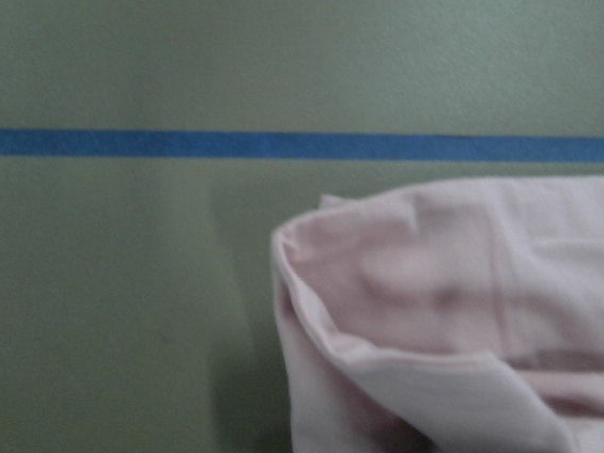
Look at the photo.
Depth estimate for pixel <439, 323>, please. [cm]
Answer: 17.2
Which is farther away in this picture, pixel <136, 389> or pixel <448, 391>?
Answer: pixel <136, 389>
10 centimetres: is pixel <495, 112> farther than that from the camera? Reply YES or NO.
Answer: YES
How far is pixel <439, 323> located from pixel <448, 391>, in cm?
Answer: 2.9
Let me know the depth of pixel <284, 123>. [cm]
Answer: 19.0
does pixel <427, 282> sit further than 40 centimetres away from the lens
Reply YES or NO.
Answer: NO
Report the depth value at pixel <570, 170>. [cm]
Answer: 18.5
